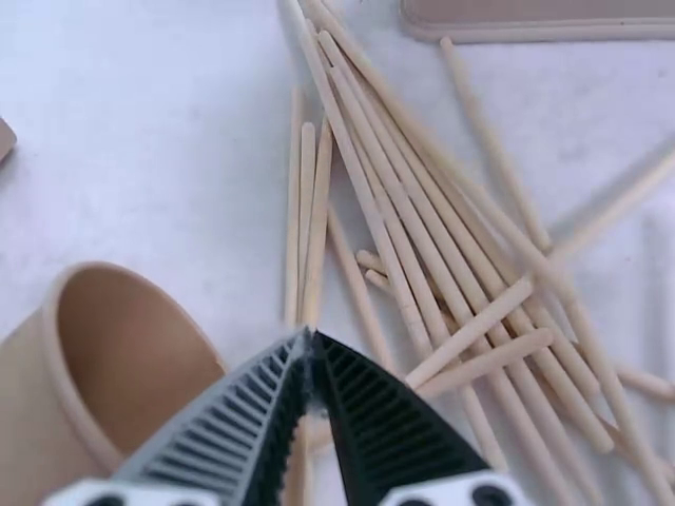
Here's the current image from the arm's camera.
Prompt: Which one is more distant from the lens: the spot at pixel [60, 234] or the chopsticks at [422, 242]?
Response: The spot at pixel [60, 234]

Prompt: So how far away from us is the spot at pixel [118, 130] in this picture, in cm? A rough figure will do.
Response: 21 cm

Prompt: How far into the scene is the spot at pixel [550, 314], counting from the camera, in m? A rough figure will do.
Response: 0.15 m

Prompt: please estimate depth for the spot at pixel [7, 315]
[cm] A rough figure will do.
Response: 19 cm

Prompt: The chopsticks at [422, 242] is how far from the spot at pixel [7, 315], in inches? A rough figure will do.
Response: 6 in

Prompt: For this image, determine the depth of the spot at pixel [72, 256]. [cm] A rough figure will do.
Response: 19 cm

